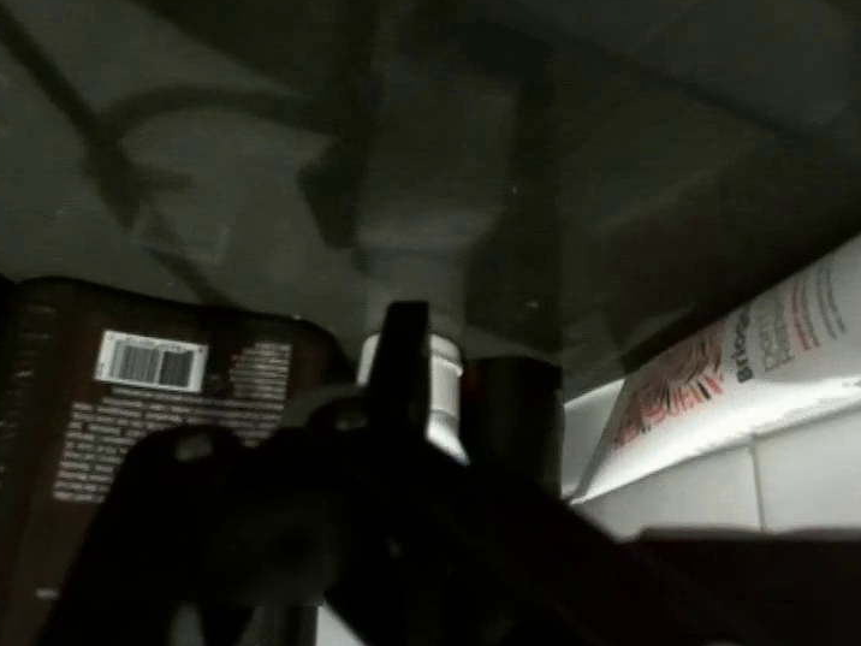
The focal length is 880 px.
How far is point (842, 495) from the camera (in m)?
0.192
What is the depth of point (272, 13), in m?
0.133
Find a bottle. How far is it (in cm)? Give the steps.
Location: (796, 360)
Edges: (786, 280), (838, 411)
Apparent span = √((838 − 786)² + (411 − 280)²) = 141 px
Physical span ≈ 2.9 cm
Depth = focal length × physical span ÷ apparent span = 880 × 2.9 ÷ 141 = 18.1 cm
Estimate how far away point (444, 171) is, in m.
0.170
